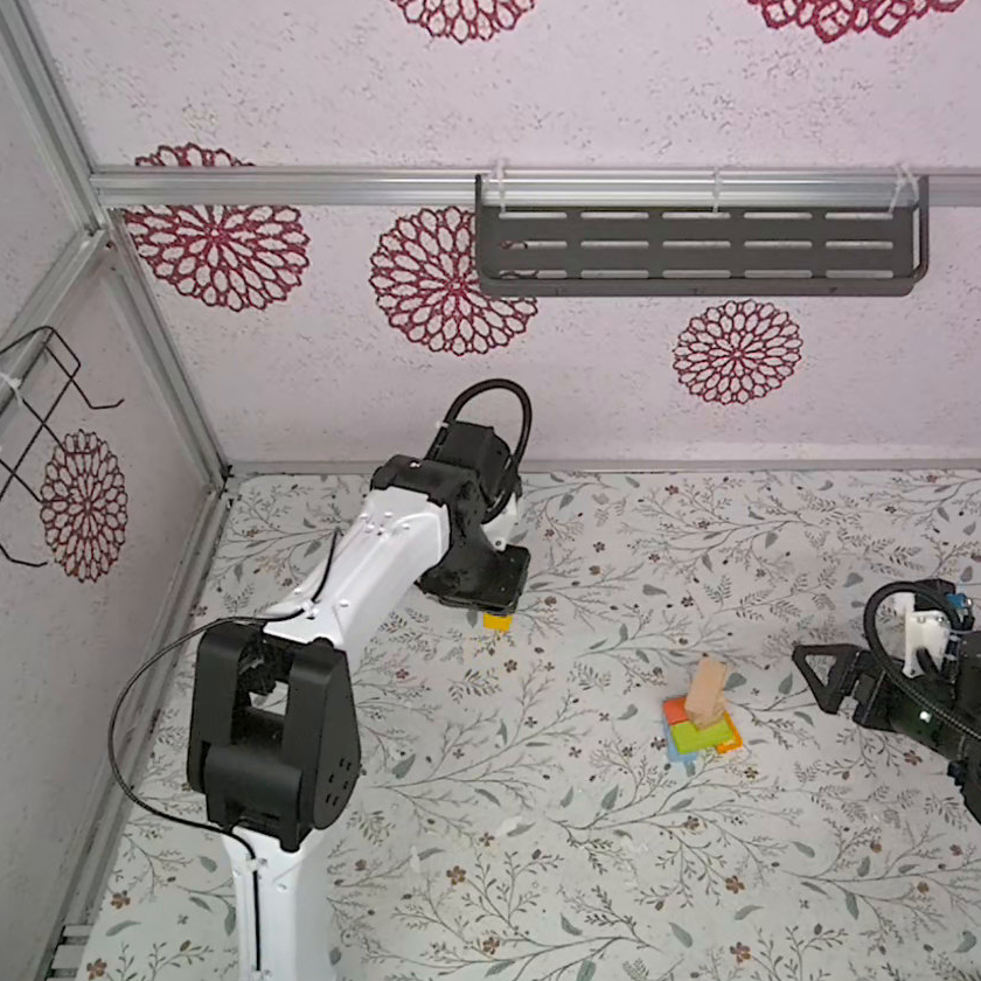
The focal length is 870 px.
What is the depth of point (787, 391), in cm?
120.5
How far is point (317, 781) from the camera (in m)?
0.537
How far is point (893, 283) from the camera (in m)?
0.955
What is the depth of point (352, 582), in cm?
59.6
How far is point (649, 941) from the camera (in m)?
0.833
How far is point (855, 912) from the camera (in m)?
0.854
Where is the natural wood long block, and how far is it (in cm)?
(705, 698), 89.0 cm
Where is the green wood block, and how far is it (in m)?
(689, 738), 0.947 m
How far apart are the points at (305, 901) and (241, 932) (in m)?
0.064
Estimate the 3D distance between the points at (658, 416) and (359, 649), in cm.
74.3
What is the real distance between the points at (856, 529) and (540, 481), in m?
0.441
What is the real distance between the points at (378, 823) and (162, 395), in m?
0.637
